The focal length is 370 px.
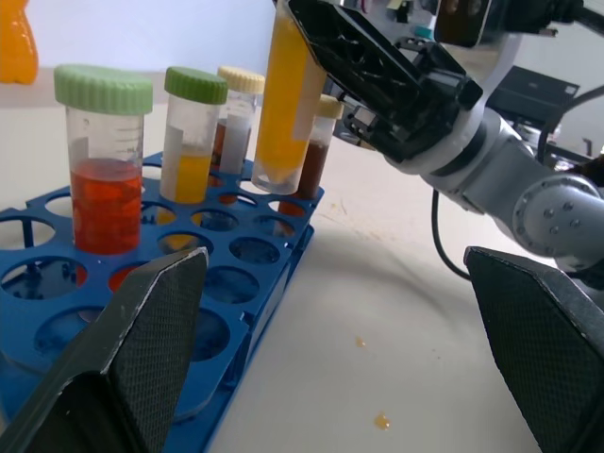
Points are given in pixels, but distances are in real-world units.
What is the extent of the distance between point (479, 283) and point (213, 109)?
16.9 centimetres

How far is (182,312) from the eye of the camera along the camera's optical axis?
83 millimetres

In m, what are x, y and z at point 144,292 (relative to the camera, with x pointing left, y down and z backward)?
(0.029, 0.012, -0.068)

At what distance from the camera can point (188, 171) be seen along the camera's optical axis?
0.222 metres

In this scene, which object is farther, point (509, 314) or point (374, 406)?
point (374, 406)

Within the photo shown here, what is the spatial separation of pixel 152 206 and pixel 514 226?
237 mm

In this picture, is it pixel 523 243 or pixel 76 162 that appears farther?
pixel 523 243

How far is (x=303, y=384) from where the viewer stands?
187 mm

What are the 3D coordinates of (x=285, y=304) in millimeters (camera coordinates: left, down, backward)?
(10, 51, -241)

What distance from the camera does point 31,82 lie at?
19.75 inches

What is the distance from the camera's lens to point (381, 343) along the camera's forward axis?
0.232 meters

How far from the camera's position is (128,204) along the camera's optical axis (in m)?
0.165

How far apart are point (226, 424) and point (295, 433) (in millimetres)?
30

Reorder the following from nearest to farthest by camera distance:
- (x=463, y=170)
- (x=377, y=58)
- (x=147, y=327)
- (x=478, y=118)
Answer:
(x=147, y=327), (x=377, y=58), (x=478, y=118), (x=463, y=170)

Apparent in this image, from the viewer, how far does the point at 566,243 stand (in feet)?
0.801

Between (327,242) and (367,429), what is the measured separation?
0.179m

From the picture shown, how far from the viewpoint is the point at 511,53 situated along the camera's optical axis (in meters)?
0.195

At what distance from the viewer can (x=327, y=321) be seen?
23.7 centimetres

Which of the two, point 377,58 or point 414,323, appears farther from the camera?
point 414,323

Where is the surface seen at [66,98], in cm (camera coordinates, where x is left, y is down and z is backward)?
(8.6, -4.7, -13.6)

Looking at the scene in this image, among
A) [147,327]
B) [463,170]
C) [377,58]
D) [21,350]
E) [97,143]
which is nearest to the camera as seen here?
[147,327]

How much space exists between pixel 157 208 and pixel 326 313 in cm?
12.5

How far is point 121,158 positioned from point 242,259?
83 mm
